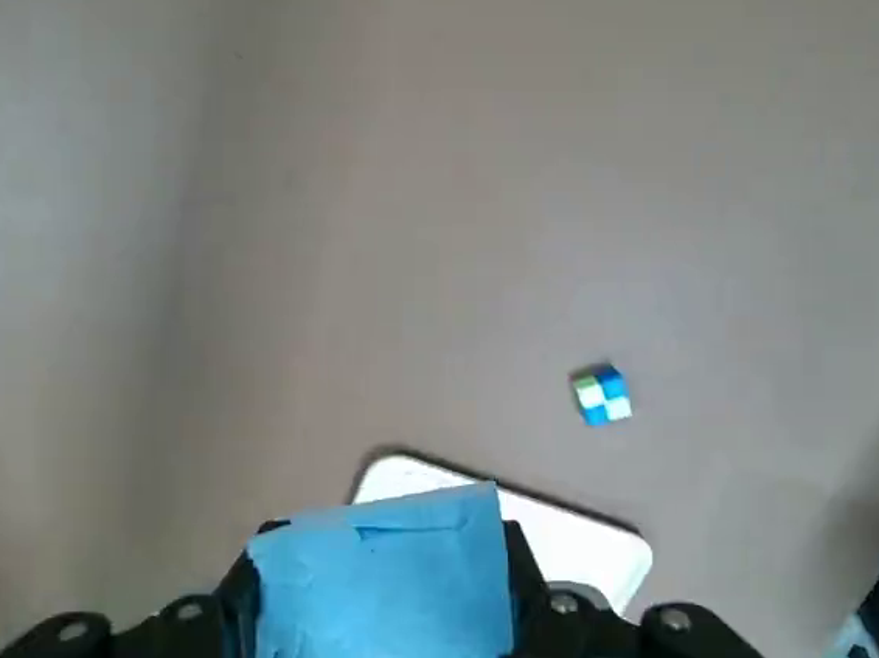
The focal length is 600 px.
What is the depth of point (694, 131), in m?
0.483
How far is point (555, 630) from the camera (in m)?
0.097
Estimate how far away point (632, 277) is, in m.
0.523
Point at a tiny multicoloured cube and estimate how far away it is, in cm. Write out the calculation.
Pixel: (601, 394)
Opposite edges: (592, 366), (609, 422)
Size in the image = √((609 - 592)² + (422 - 366)²) = 59 px
Physical size ≈ 5.3 cm
Distance = focal length · physical size / size in the image = 600 · 5.3 / 59 = 53.9 cm
